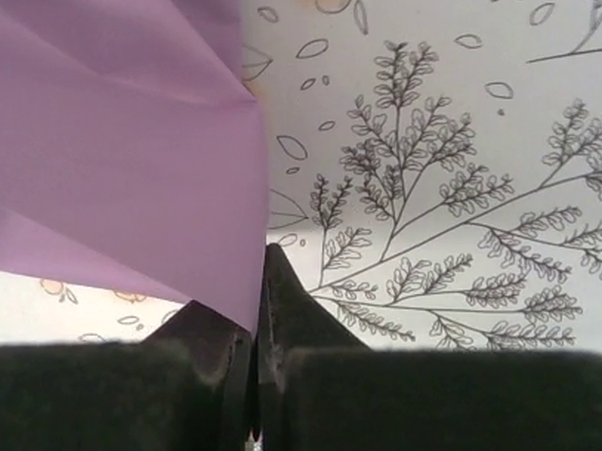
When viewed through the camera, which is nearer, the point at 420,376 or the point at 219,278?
the point at 420,376

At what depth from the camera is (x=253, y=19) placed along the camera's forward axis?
0.497ft

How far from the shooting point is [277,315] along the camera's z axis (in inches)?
3.73

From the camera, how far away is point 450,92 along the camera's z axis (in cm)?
15.4

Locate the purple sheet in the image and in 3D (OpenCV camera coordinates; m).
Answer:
[56, 51], at (-0.067, -0.048, 0.153)

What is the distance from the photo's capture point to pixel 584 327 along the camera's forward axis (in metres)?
0.18

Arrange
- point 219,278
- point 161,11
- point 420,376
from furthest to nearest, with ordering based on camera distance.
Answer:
point 161,11 → point 219,278 → point 420,376

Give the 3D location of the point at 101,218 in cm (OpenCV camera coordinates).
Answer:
(-5.2, -0.2, 15.0)

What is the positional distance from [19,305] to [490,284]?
0.15 meters

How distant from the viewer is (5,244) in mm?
181

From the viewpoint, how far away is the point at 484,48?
5.85 inches

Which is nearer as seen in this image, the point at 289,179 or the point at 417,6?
the point at 417,6

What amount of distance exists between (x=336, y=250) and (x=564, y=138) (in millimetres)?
69

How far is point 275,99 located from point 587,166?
0.280 ft

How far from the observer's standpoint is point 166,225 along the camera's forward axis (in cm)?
14.9

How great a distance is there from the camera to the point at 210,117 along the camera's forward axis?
0.16 meters

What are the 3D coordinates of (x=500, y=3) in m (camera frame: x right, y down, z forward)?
(0.050, -0.056, 0.144)

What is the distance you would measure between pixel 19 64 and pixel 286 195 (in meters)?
0.08
